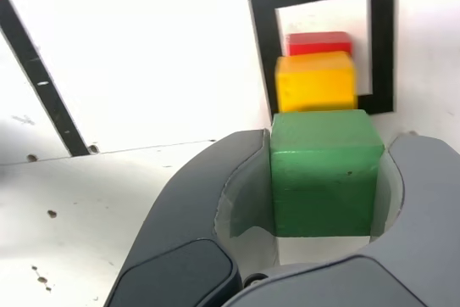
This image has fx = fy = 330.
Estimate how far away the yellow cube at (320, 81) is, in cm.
16.9
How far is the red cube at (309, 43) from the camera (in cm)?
19.8
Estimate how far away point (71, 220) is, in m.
0.34
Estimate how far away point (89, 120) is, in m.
0.28
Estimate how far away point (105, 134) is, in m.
0.29
